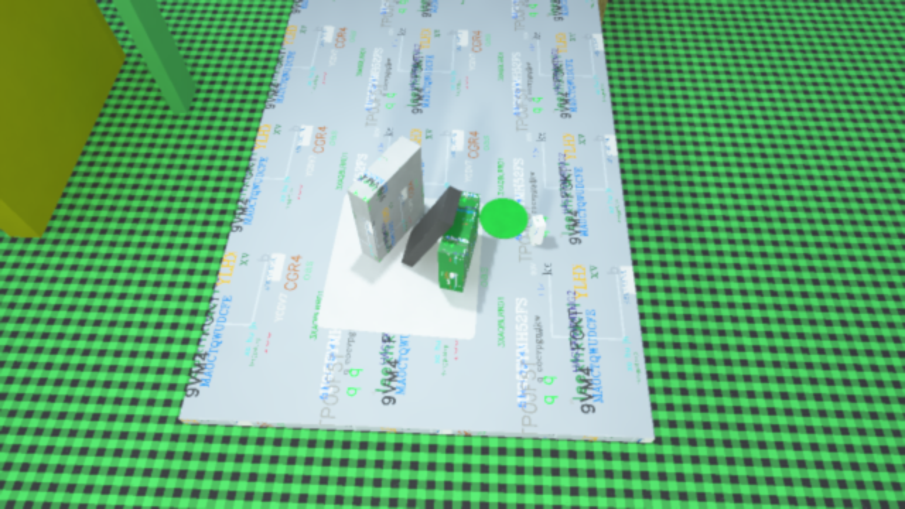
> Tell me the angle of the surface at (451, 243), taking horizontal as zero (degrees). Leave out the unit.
0
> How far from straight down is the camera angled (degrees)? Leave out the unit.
31
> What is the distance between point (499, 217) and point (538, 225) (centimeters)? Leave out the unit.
11.0
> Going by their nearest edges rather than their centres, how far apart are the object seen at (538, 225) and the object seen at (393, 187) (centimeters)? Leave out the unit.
21.3
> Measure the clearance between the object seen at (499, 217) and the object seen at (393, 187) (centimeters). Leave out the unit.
11.0
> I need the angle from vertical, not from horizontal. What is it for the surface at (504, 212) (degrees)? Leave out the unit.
90
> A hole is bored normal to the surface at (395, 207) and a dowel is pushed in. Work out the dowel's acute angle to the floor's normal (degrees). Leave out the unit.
90
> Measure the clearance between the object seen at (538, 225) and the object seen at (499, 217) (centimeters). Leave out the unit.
1.4
